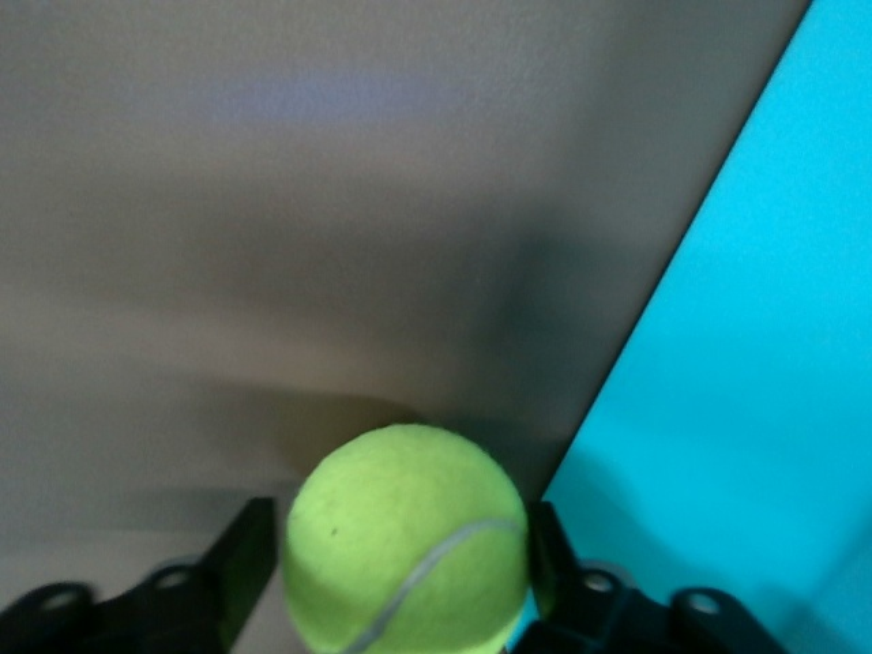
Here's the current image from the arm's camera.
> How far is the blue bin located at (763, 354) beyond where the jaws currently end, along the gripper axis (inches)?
The blue bin located at (763, 354): 1.6 in.
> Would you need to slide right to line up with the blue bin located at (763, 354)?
yes
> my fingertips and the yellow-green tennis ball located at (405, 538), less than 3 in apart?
yes
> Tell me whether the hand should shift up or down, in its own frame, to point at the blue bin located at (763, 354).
Shift up.
